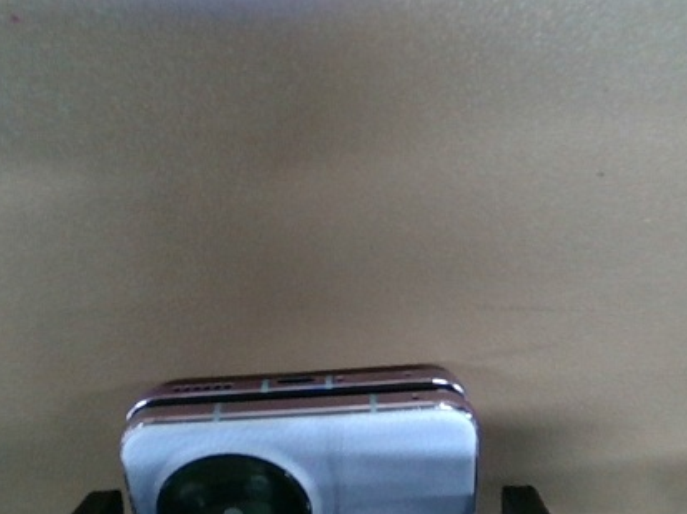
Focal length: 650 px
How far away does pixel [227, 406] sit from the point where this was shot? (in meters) 0.138 m
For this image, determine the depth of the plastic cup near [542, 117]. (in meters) I don't see any plastic cup in this image.
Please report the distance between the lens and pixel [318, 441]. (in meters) 0.137 m
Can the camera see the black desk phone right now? no
